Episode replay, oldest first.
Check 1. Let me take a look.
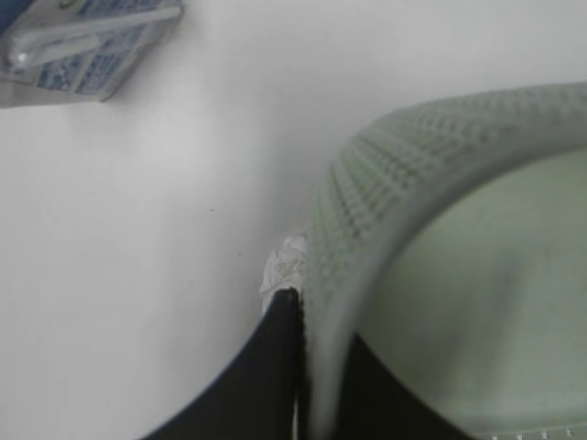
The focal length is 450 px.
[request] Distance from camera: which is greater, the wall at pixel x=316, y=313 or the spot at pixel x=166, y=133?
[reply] The spot at pixel x=166, y=133
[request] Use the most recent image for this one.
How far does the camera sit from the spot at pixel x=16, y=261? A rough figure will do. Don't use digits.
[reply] Twenty-three centimetres
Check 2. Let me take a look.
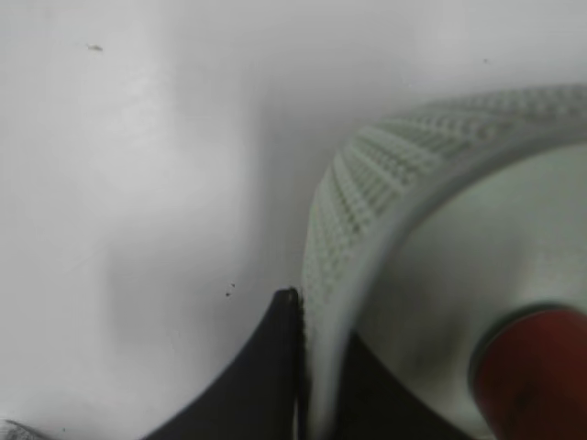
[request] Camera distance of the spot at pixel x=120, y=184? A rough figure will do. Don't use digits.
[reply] Fifteen centimetres
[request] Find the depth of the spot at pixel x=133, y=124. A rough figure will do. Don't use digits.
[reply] Fifteen centimetres
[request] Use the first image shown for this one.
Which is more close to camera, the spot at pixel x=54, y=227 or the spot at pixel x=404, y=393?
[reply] The spot at pixel x=404, y=393
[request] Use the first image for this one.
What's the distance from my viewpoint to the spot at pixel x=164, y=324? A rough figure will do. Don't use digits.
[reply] Twenty-four centimetres
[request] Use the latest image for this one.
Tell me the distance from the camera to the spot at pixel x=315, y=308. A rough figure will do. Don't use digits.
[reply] Ten centimetres
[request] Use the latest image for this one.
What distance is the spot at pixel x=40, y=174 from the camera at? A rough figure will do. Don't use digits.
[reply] Fourteen centimetres
